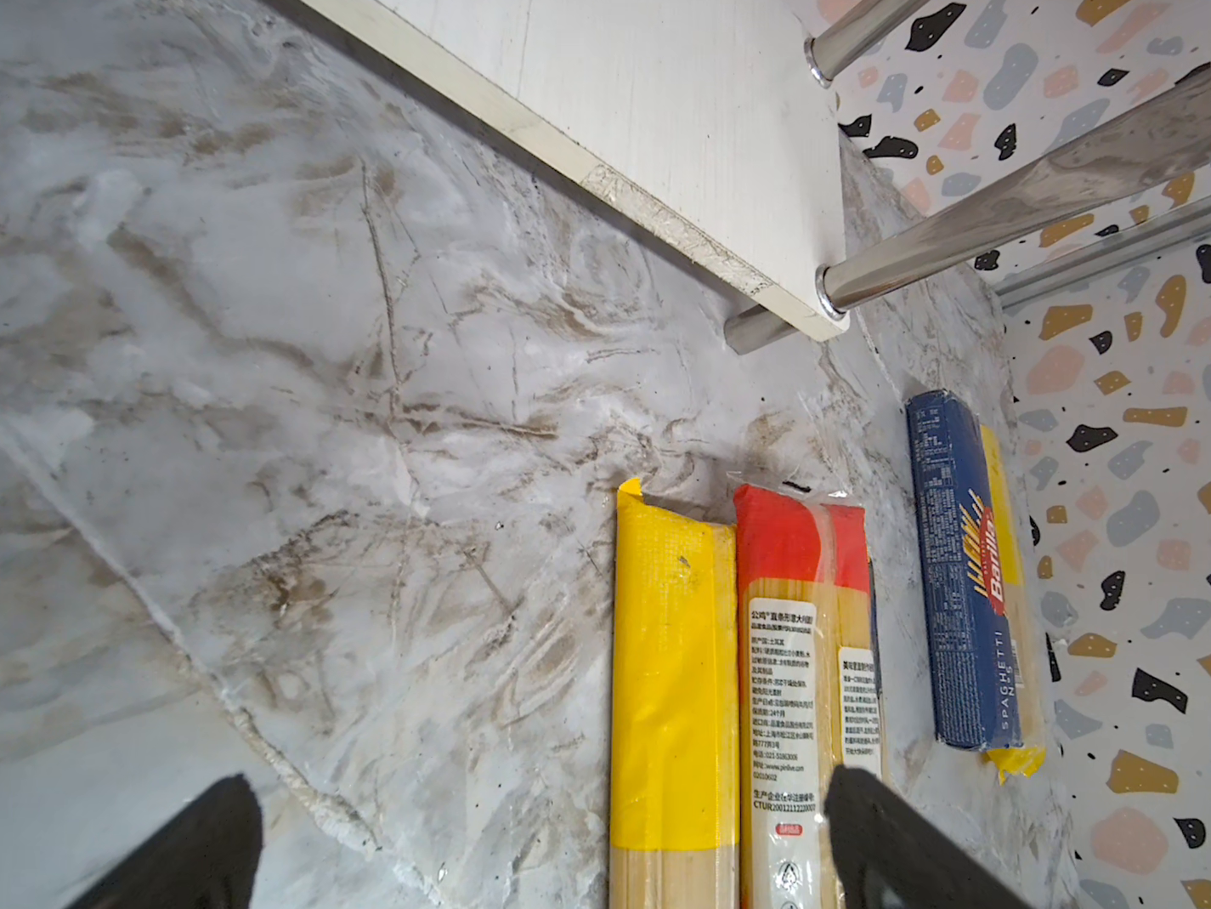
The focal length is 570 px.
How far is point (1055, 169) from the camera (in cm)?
24.6
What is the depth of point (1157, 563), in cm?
62.0
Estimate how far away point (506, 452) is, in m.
0.263
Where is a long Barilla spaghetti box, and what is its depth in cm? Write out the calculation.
Position in the image: (967, 626)
Endpoints: (922, 574), (999, 567)
Apparent size = sqrt((999 - 922)^2 + (574 - 567)^2) = 77 px
Actual size ≈ 6.0 cm
Distance = focal length * actual size / apparent size = 570 * 6.0 / 77 = 44.4 cm
